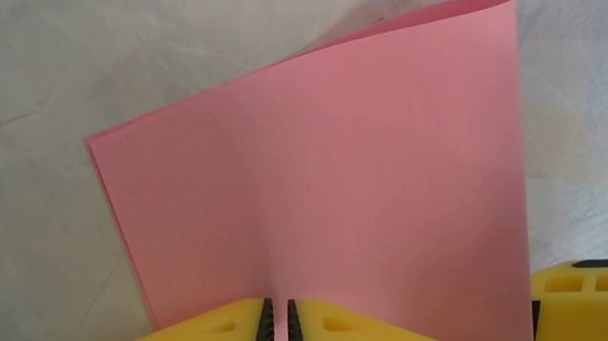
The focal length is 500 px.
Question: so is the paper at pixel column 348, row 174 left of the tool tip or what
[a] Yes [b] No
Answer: b

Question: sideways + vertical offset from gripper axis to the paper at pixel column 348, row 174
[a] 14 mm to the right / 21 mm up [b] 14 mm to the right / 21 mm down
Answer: a

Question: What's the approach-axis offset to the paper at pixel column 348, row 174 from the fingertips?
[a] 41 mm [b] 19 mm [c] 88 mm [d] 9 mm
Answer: b

